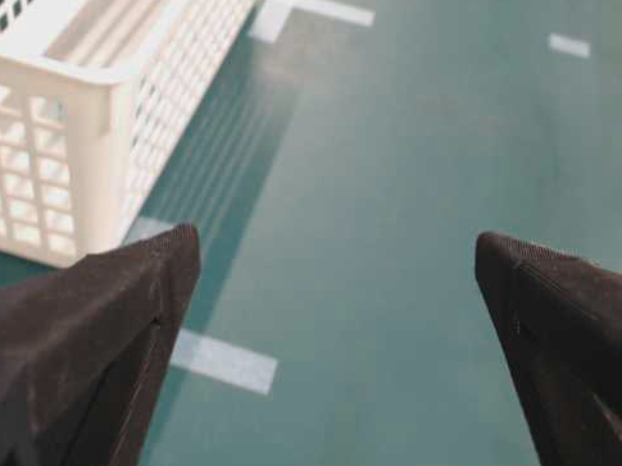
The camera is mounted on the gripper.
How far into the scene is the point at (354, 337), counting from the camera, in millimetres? 364
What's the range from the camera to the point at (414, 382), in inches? 13.9
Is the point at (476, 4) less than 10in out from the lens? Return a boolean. false
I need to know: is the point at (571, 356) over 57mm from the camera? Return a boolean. true
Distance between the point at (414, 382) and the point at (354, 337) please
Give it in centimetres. 3.3
